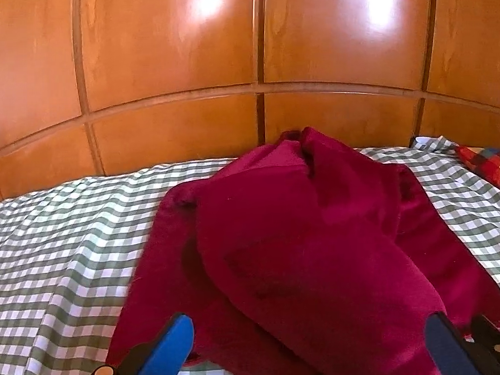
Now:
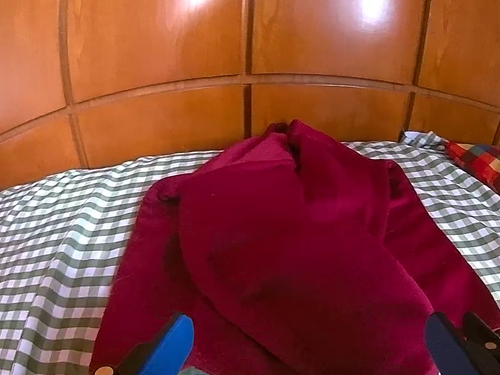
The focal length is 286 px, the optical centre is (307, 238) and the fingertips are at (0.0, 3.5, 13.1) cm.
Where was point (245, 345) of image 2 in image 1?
[260, 341]
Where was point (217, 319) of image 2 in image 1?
[232, 317]
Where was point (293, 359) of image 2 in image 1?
[307, 354]
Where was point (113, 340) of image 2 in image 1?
[129, 337]
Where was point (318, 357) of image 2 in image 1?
[331, 351]
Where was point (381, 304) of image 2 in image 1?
[393, 300]
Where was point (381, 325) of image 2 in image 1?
[393, 322]
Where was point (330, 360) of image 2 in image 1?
[343, 354]
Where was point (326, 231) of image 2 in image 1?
[339, 230]
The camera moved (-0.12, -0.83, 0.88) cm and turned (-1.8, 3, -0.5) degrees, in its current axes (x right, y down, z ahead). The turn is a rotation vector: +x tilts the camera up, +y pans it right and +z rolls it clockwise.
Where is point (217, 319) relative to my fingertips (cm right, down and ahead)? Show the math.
Same point in image 1: (232, 317)
Lens distortion: too large to triangulate
Depth by eye ≈ 19.7 cm
Right of the camera ≈ -6.7 cm
Down from the camera ≈ 6.0 cm
From the fingertips = (right, down, depth) - fingertips = (-6.7, 6.0, 19.7) - (0.0, 3.5, 13.1) = (-6.7, 2.5, 6.6) cm
Would the fingertips close on that exact spot? no
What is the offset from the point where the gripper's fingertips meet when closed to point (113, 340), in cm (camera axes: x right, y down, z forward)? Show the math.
Same point in image 1: (129, 337)
Lens distortion: too large to triangulate
Depth by eye ≈ 19.4 cm
Right of the camera ≈ -16.9 cm
Down from the camera ≈ 8.9 cm
From the fingertips = (right, down, depth) - fingertips = (-16.9, 8.9, 19.4) - (0.0, 3.5, 13.1) = (-16.9, 5.4, 6.3) cm
Would the fingertips close on that exact spot? no
